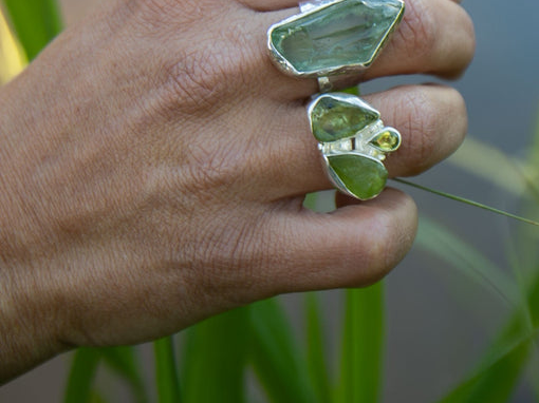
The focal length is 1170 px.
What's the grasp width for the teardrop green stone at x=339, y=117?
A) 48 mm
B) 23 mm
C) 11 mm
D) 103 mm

C)

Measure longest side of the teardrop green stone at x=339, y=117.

17 mm

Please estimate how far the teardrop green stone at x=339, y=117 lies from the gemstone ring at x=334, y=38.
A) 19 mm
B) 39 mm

A)

